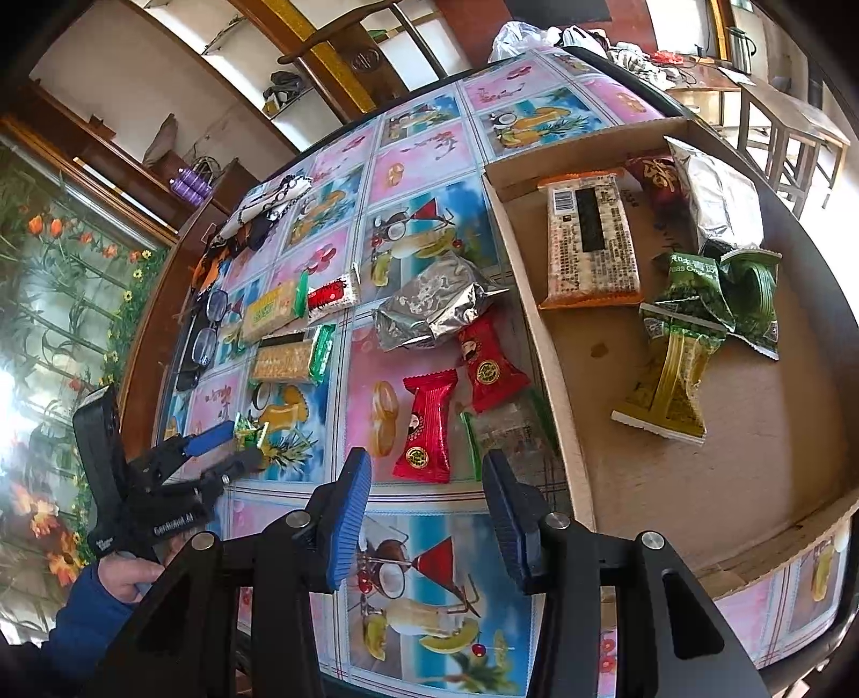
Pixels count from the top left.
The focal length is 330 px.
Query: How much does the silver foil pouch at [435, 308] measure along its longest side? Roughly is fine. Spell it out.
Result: Eight centimetres.
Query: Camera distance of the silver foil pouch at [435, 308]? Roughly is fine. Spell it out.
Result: Twenty-one centimetres.
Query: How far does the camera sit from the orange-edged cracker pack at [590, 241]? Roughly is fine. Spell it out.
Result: Seventeen centimetres.
